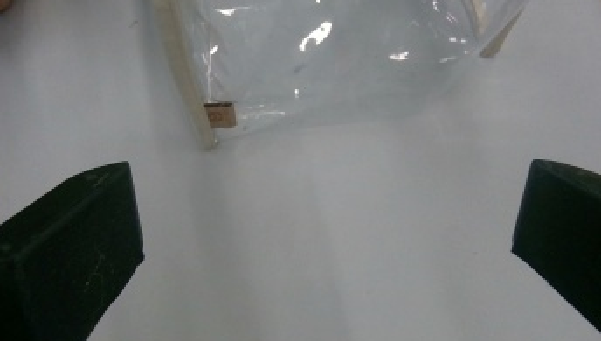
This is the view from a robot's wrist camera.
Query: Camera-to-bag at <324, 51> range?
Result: approx. 0.301 m
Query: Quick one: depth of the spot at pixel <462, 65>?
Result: approx. 0.296 m
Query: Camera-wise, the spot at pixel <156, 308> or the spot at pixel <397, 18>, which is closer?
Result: the spot at pixel <156, 308>
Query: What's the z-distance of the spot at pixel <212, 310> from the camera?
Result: approx. 0.263 m
